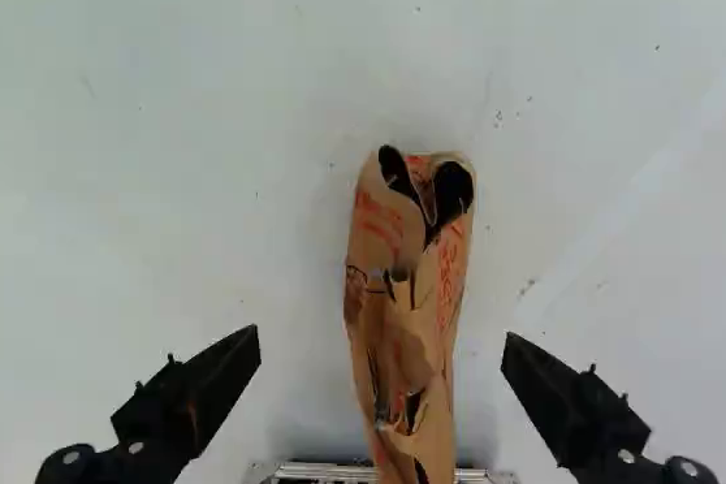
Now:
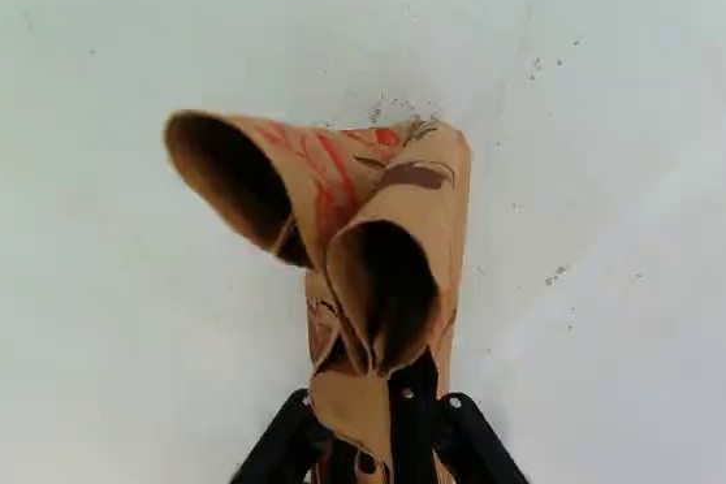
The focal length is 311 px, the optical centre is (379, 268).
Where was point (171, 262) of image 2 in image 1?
[198, 279]
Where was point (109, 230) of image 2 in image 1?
[148, 252]
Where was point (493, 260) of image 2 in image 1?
[475, 274]
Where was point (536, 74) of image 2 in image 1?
[499, 123]
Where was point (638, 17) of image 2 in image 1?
[582, 75]
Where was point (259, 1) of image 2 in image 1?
[279, 71]
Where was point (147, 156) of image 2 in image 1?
[184, 191]
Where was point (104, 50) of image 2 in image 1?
[153, 107]
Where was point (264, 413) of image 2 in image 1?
[275, 415]
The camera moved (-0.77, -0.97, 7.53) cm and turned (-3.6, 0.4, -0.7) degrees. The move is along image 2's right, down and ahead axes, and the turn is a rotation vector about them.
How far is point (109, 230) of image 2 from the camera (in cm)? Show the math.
Same point in image 1: (148, 252)
Lens distortion: small
Without the rotation = (148, 252) rotated by (3.6, -0.4, 0.7) degrees = (144, 229)
Parallax in x = 144 − 109 = 35 px
Pixels from centre = 144 − 379 = -235 px
Depth = (focal length × move right − pixels from centre × move ahead) / parallax = (311 × (-0.77) − (-235) × 7.53) / 35 = (-239.47 − (-1769.55)) / 35 = 1530.08 / 35 = 43.7 cm
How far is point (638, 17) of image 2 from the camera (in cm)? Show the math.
Same point in image 1: (582, 75)
Lens distortion: too large to triangulate
Estimated depth ≈ 34.1 cm
